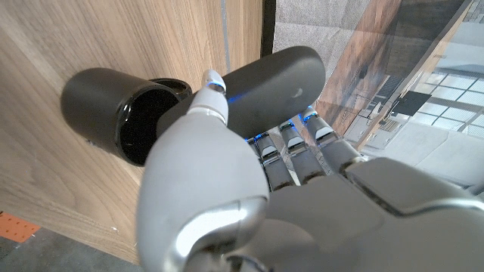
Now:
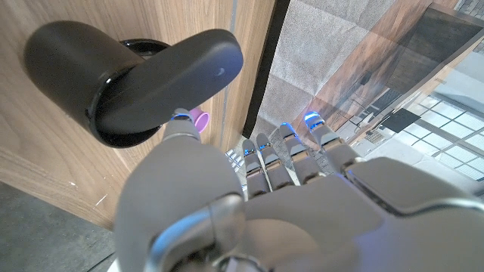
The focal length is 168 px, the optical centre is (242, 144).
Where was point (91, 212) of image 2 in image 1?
[130, 253]
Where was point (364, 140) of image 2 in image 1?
[379, 131]
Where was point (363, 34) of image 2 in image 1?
[349, 34]
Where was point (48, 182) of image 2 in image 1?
[96, 230]
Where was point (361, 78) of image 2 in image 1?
[358, 73]
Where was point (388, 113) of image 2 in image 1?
[396, 99]
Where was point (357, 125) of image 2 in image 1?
[367, 117]
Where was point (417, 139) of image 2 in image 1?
[435, 117]
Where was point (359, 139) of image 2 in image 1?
[374, 131]
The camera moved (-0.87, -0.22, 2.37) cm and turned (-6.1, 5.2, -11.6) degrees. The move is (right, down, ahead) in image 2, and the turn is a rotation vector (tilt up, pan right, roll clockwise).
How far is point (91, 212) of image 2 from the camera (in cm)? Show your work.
Same point in image 1: (130, 253)
Lens distortion: small, but non-square pixels can throw off triangulation
Estimated depth: about 33.4 cm
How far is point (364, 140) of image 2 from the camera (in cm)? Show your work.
Same point in image 1: (379, 131)
Lens distortion: small
With the camera's turn undone = (379, 131) rotated by (6.1, -5.2, 11.6) degrees = (358, 139)
Shift in x = 358 - 364 = -6 px, too small to triangulate
Estimated depth: about 63.6 cm
